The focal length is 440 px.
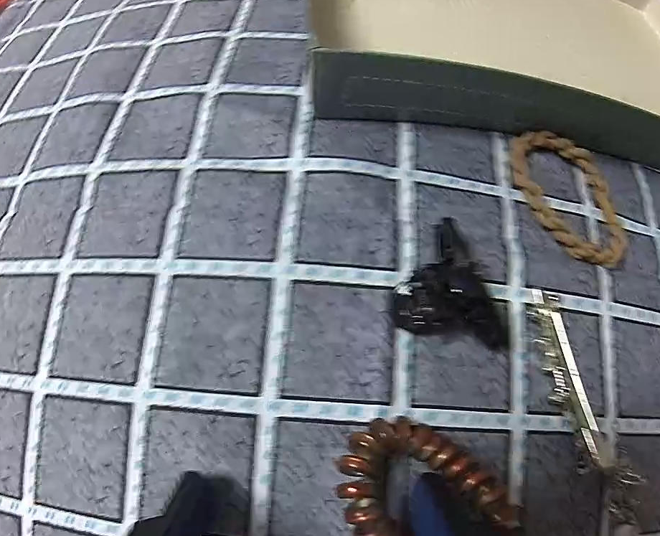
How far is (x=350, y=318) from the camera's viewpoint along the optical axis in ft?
0.446

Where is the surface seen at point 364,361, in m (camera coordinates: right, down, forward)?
(0.010, 0.028, 0.130)

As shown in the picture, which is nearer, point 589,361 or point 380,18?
point 589,361

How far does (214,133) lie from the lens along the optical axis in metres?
0.165

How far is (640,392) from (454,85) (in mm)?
131

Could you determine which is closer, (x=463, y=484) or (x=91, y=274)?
(x=463, y=484)

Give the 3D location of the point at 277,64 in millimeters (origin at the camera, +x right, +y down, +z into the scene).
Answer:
(-22, -93, 185)

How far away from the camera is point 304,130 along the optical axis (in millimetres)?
166

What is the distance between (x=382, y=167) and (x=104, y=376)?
0.392ft

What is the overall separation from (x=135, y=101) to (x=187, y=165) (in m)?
0.051

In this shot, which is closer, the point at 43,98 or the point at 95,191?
the point at 95,191

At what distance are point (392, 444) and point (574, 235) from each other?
0.343ft

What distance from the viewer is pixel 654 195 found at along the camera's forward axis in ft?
0.562

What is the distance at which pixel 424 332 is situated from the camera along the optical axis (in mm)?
135

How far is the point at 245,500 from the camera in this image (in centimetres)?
11.1

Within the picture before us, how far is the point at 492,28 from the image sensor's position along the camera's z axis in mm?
206

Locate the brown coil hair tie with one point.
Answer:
(366,515)

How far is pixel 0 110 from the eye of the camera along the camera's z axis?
0.578ft
